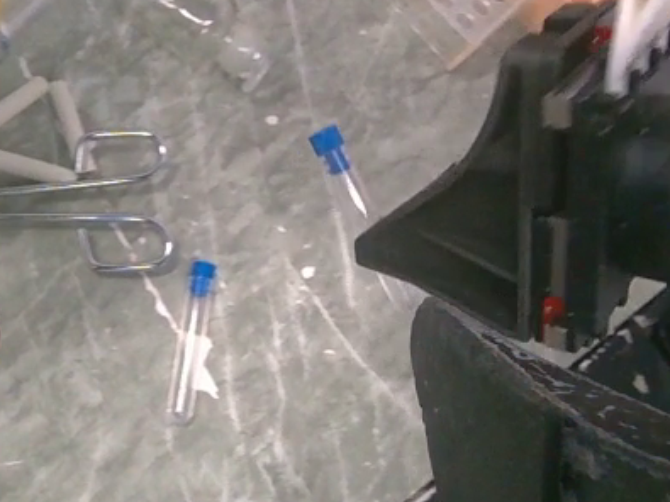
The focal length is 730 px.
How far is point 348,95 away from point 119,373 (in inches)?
8.84

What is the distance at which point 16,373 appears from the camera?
0.342 m

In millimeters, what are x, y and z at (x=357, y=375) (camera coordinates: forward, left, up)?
(419, -11, -69)

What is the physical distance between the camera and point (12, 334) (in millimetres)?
345

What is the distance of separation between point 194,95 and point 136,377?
167 millimetres

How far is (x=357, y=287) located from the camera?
17.08 inches

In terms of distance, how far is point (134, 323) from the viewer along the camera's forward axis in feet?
1.225

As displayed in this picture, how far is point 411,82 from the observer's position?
0.491m

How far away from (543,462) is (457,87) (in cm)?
44.1

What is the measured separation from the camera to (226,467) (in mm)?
375

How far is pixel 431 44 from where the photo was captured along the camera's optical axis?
0.498 metres

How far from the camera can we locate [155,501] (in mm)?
355

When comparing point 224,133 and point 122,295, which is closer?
point 122,295

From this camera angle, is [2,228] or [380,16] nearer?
[2,228]

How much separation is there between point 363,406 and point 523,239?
201 millimetres

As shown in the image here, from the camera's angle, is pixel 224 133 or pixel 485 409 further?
pixel 224 133

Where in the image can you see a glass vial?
(201, 12)

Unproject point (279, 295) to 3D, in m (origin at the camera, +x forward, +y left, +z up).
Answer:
(0.411, 0.032, -0.025)
